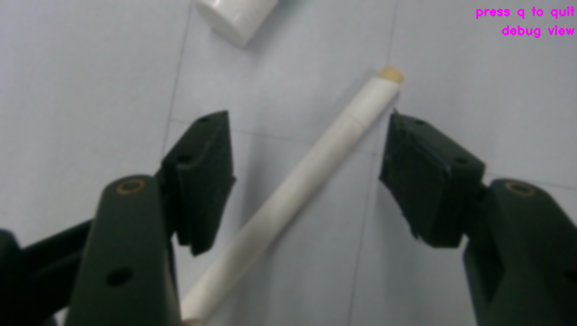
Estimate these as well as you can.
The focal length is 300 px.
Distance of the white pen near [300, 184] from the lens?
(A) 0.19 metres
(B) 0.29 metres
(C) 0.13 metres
C
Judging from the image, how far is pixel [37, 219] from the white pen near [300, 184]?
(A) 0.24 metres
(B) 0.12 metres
B
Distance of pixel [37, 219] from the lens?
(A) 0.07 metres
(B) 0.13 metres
B
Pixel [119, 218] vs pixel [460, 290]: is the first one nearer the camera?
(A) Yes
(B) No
A
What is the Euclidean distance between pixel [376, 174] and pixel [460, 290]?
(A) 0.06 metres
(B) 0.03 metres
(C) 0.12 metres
A
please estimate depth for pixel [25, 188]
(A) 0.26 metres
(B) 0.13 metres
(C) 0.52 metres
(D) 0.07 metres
B
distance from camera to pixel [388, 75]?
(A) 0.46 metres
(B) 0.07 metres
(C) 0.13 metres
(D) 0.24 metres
C
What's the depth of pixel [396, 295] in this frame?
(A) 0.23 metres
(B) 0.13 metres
B
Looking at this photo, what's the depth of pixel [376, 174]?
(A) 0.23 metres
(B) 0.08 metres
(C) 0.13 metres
C
